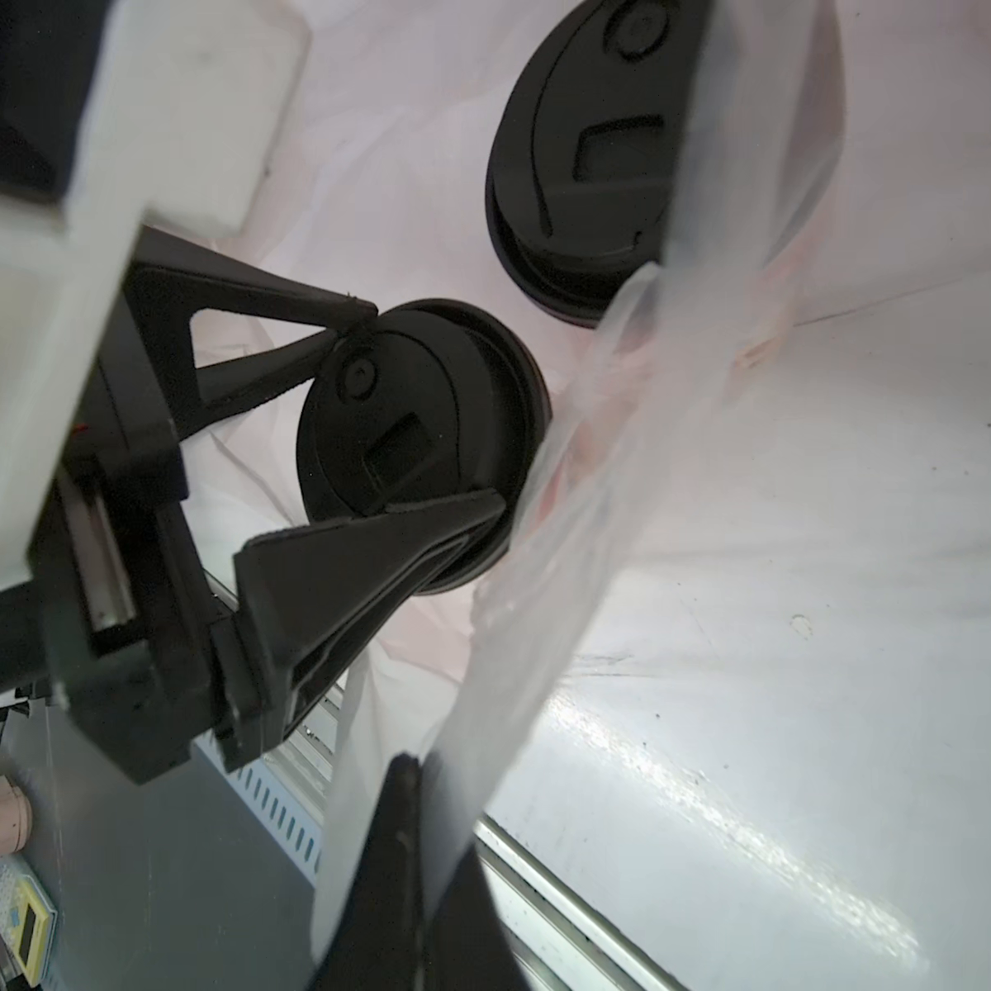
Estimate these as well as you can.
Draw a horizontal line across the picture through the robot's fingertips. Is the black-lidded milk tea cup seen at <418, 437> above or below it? above
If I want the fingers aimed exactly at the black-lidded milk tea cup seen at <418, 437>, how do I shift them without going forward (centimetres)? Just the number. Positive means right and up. -0.1, +2.5
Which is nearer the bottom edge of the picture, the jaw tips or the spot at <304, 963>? the spot at <304, 963>
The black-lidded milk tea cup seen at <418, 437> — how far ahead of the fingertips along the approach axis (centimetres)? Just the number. 8.6
